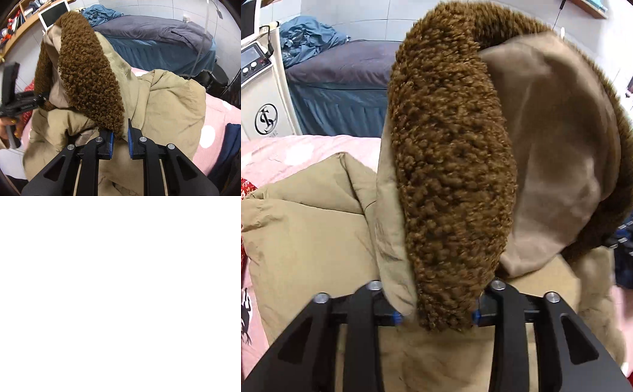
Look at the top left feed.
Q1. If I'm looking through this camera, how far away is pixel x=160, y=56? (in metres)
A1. 0.686 m.

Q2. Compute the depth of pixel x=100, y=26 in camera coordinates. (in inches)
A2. 39.5 in.

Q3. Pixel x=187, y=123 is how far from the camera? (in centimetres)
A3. 11.8 cm.

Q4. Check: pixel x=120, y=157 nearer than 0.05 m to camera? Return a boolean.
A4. False

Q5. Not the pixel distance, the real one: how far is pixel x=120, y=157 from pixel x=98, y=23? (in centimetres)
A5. 158.6 cm.

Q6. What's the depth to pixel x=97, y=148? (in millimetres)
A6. 70 mm.

